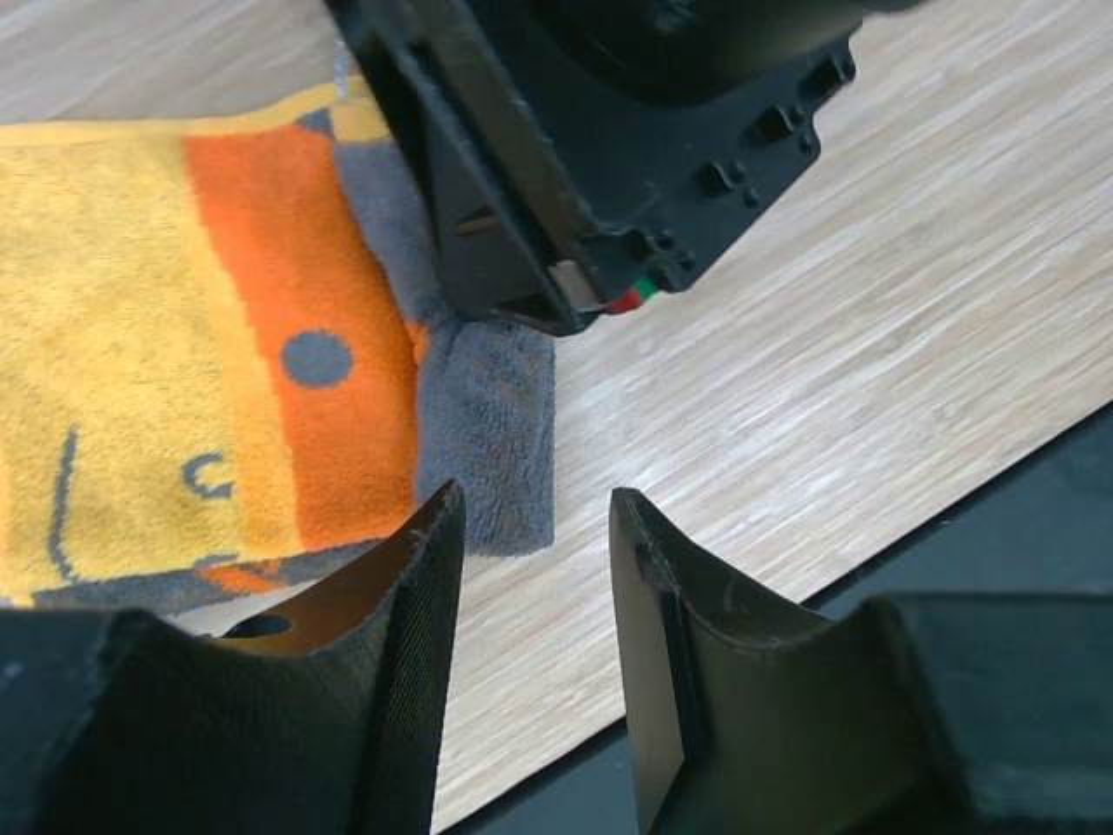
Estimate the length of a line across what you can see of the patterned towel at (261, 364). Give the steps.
Physical span ≈ 13.9 cm
Endpoints: (229, 118), (291, 582)
Span in pixels = √((291 − 229)² + (582 − 118)²) = 468 px
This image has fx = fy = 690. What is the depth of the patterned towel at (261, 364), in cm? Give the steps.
Distance = focal length × physical span / span in pixels = 690 × 13.9 / 468 = 20.5 cm
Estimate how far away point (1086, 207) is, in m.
0.24
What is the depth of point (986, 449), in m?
0.24
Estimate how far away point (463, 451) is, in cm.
19.1
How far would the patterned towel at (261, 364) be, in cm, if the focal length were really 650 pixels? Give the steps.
Distance = focal length × physical span / span in pixels = 650 × 13.9 / 468 = 19.3 cm
